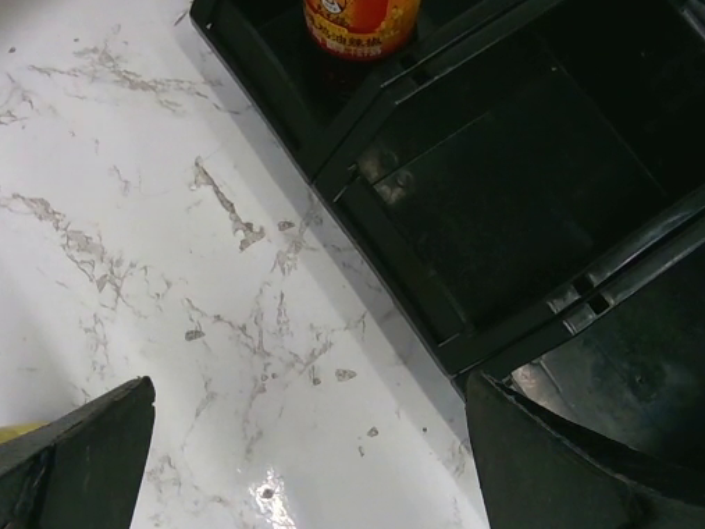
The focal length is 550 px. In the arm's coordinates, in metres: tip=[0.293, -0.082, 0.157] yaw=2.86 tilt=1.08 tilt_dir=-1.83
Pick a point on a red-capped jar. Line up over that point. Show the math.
Red-capped jar: pixel (360, 16)
Spot straight below the gripper: (326, 412)
Gap right in the picture ≈ 0.021 m
Gap up in the picture ≈ 0.168 m
Picture right, in the arm's axes = (cos(yaw), sin(yaw)) = (cos(2.86), sin(2.86)) = (-0.961, 0.278)
Picture up, in the arm's axes = (-sin(yaw), cos(yaw)) = (-0.278, -0.961)
Move = gap right · picture right + gap up · picture up = 0.021 · (-0.961, 0.278) + 0.168 · (-0.278, -0.961) = (-0.067, -0.156) m
New position = tip + move = (0.293, -0.082) + (-0.067, -0.156) = (0.226, -0.238) m
Length of the move = √((-0.067)² + (-0.156)²) = 0.170 m
Lined up before moving (within 0.02 m)? 0.170 ≥ 0.02, so no
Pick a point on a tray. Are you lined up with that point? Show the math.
Tray: pixel (474, 223)
Spot straight below the gripper: (326, 412)
Gap right in the picture ≈ 0.085 m
Gap up in the picture ≈ 0.103 m
Picture right, in the arm's axes = (cos(yaw), sin(yaw)) = (cos(2.86), sin(2.86)) = (-0.961, 0.278)
Picture up, in the arm's axes = (-sin(yaw), cos(yaw)) = (-0.278, -0.961)
Move = gap right · picture right + gap up · picture up = 0.085 · (-0.961, 0.278) + 0.103 · (-0.278, -0.961) = (-0.110, -0.075) m
New position = tip + move = (0.293, -0.082) + (-0.110, -0.075) = (0.183, -0.157) m
Length of the move = √((-0.110)² + (-0.075)²) = 0.133 m
Lined up (within 0.02 m)? 0.133 ≥ 0.02, so no
